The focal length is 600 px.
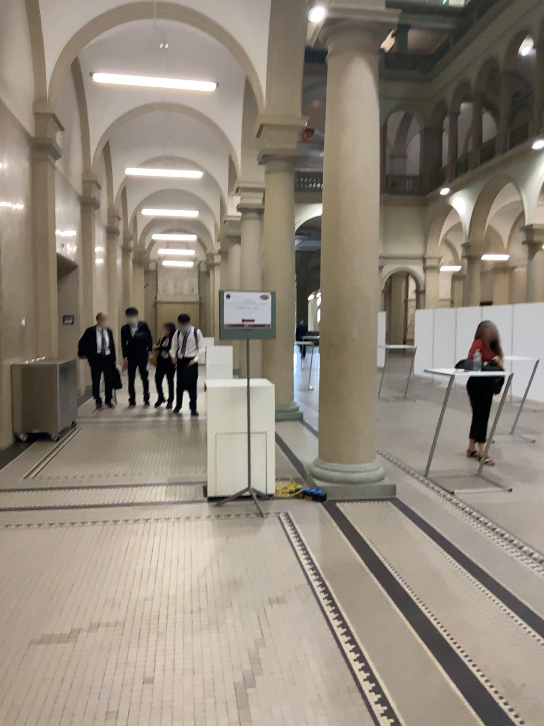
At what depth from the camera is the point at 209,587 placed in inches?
138

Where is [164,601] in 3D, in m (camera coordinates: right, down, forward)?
(-0.59, 1.36, 3.34)

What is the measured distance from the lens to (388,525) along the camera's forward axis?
4.63m

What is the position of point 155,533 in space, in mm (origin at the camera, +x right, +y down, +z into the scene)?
(-847, 1309, 4434)

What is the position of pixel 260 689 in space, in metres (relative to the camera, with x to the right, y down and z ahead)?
(-0.04, 1.38, 2.49)

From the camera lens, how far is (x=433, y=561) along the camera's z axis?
3.92m

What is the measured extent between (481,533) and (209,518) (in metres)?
2.09

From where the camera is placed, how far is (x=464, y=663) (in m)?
2.74

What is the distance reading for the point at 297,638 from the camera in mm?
2955

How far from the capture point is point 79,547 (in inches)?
161

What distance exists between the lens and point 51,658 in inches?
109

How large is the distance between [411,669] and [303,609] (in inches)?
28.1

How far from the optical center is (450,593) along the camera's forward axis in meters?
3.44

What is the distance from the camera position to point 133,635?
2.98 metres
